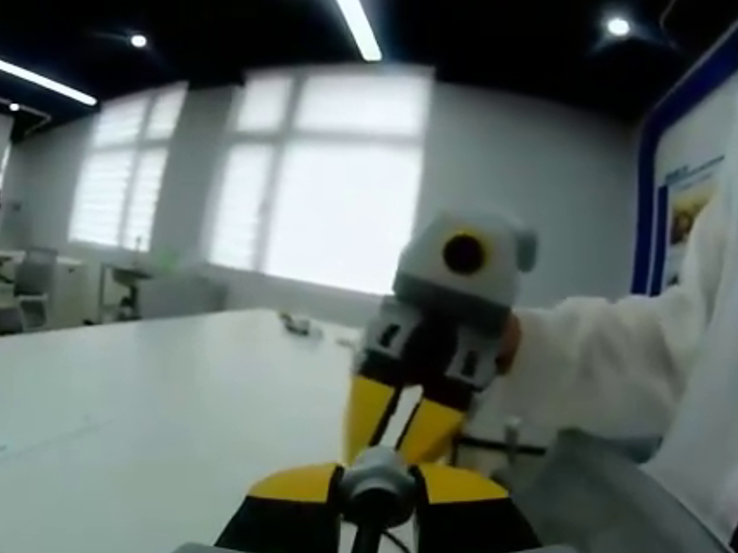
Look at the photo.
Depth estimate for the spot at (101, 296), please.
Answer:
2634 mm
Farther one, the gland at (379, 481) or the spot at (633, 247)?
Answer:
The spot at (633, 247)
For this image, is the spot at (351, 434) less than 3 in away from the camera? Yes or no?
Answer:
No
